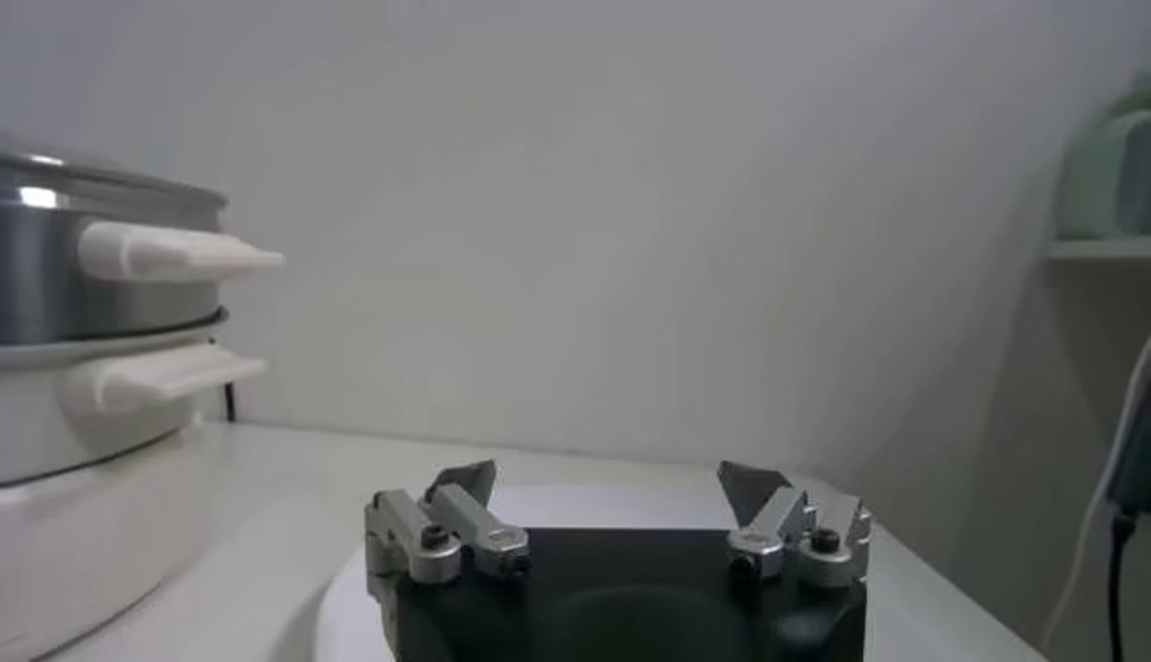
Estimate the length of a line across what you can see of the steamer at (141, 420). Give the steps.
Physical size ≈ 21.4 cm
Edge pixels: (141, 177), (141, 596)
Size in pixels = 596 − 177 = 419 px
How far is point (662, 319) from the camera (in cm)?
62.2
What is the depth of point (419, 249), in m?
0.607
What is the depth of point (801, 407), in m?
0.641
